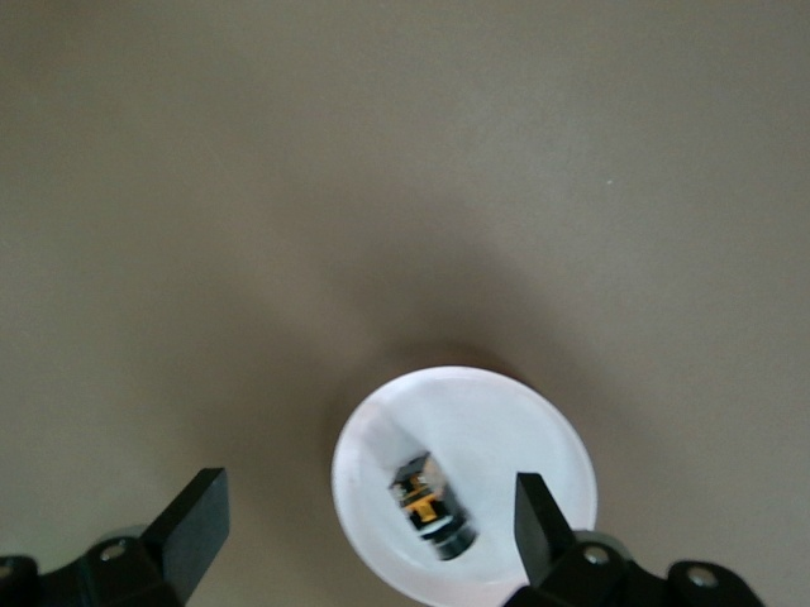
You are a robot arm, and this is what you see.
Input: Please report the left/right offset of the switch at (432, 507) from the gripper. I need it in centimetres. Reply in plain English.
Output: The off-center distance of the switch at (432, 507) from the gripper centerline is 2.9 centimetres right.
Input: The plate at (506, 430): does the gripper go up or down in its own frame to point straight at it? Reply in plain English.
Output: For pointing at the plate at (506, 430), the required vertical shift in the end effector's frame is down.
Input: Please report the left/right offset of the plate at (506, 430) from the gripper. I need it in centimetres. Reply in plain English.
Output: The off-center distance of the plate at (506, 430) from the gripper centerline is 8.2 centimetres right.
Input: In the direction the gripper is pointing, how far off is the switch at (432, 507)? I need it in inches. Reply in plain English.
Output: The fingertips would draw level with the switch at (432, 507) after a forward move of 6.3 inches.
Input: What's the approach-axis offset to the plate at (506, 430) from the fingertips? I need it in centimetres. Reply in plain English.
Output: The along-axis distance from the fingertips to the plate at (506, 430) works out to 17.6 centimetres.
